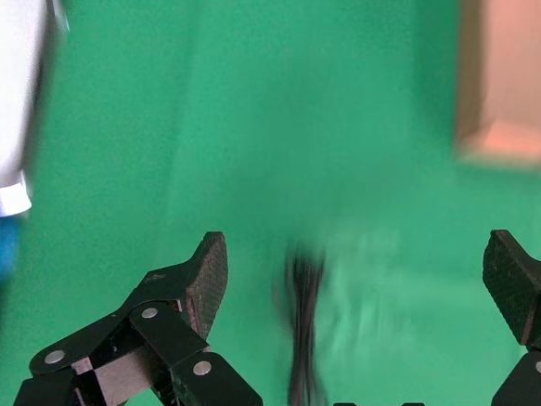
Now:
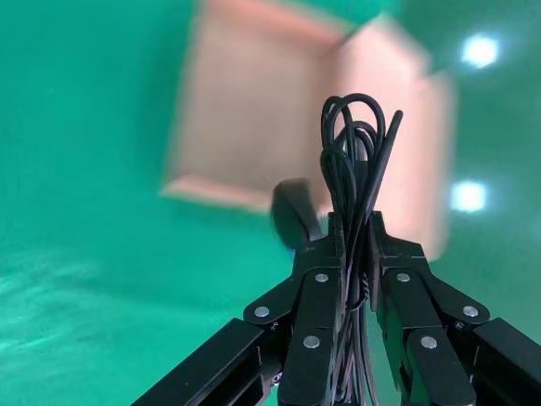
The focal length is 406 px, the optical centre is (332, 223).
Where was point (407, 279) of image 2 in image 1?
on the gripper
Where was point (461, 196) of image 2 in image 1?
out of view
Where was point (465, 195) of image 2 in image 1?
out of view
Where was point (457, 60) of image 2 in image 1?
out of view
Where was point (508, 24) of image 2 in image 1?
out of view
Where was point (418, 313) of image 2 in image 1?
on the gripper
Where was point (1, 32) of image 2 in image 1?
out of view
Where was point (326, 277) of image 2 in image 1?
on the gripper
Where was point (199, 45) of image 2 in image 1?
out of view
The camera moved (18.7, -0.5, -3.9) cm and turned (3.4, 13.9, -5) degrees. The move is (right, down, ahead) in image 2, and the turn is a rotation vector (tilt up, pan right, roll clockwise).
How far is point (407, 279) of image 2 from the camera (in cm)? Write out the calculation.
Same point in image 1: it moves with the camera, so can't triangulate
Depth: about 11.2 cm
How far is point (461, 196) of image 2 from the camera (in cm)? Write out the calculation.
Same point in image 1: out of view, so can't triangulate
Depth: about 63.1 cm
